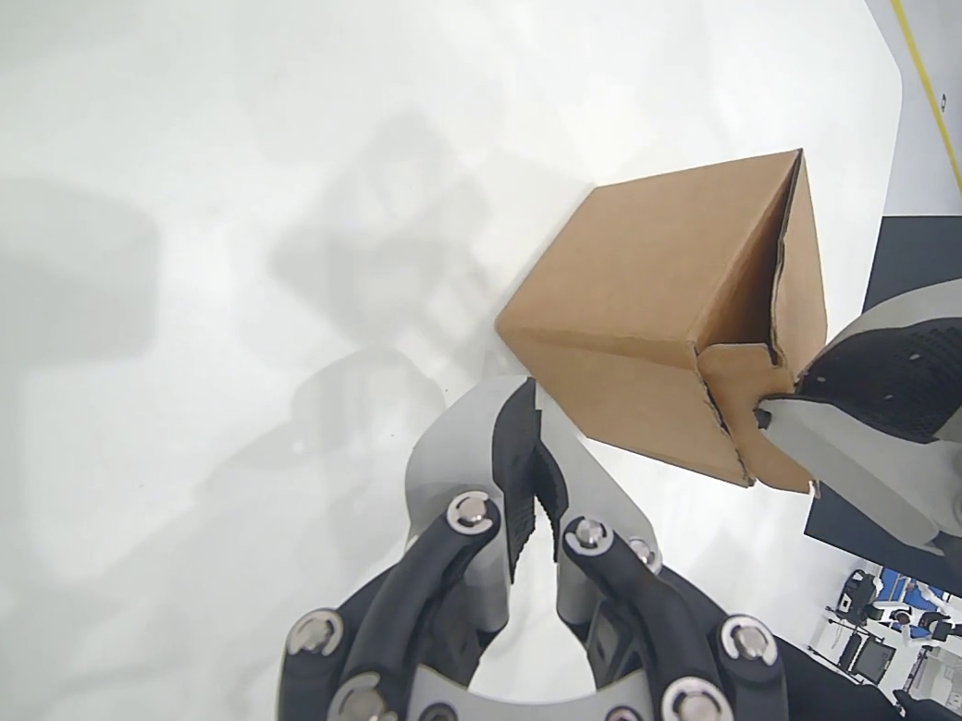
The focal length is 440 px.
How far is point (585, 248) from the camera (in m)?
0.166
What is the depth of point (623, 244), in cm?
15.3
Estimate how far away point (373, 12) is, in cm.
12.0
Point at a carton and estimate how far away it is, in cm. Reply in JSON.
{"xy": [675, 305], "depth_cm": 12.4}
